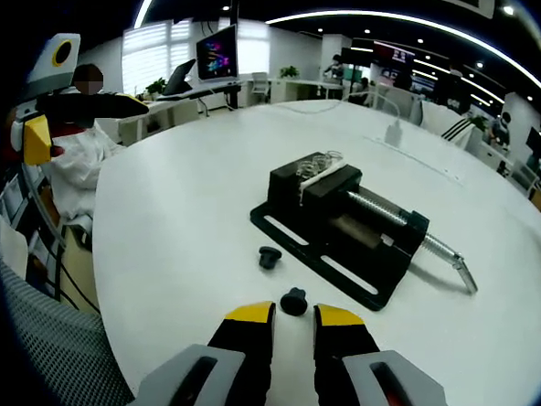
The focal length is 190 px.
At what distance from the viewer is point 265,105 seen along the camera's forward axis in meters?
0.71

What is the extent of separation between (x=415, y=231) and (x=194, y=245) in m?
0.19

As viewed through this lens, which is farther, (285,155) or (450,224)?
(285,155)

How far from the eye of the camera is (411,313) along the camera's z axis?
104 mm

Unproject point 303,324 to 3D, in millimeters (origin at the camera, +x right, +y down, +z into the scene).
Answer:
(21, 82, 111)

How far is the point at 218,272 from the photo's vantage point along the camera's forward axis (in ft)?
0.48

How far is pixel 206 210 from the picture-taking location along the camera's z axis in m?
0.21

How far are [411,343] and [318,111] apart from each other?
0.73m

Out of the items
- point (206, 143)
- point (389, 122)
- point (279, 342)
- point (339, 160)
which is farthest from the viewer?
point (389, 122)

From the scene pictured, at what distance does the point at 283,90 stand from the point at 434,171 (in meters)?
3.86

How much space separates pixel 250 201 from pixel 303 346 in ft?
0.52

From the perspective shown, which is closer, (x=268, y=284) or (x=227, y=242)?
(x=268, y=284)

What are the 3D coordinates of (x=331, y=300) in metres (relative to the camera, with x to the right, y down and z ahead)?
(0.043, 0.071, 0.124)

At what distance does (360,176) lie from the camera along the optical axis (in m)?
0.19

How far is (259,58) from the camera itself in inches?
151.65

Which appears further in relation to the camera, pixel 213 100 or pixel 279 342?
pixel 213 100

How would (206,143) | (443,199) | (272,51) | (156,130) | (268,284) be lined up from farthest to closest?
1. (272,51)
2. (156,130)
3. (206,143)
4. (443,199)
5. (268,284)

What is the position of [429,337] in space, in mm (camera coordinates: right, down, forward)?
(120, 104, 82)

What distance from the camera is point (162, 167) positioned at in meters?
0.30

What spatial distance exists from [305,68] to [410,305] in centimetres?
588.3

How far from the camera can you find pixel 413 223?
0.12 m

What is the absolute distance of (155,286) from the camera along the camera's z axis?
0.430 ft

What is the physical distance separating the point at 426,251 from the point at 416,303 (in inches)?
2.73
